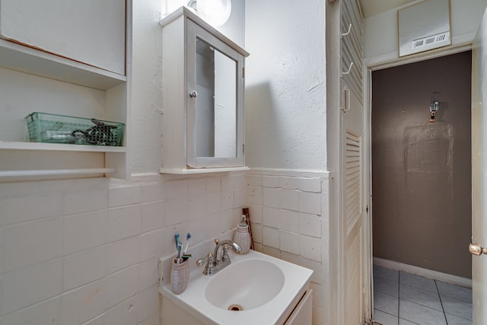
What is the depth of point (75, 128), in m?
0.54
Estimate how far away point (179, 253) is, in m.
0.82
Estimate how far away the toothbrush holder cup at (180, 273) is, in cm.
79.9
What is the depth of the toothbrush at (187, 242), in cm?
91.9
